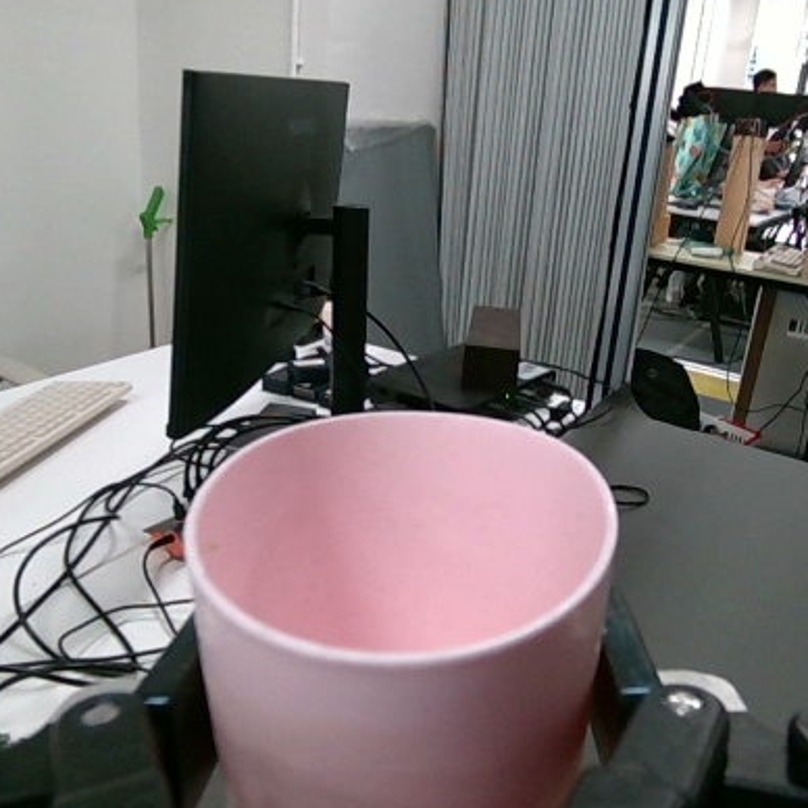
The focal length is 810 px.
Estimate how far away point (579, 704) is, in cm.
11.9
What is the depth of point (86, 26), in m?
2.26
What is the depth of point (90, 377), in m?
1.23
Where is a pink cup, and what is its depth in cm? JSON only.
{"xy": [398, 565], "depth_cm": 16.3}
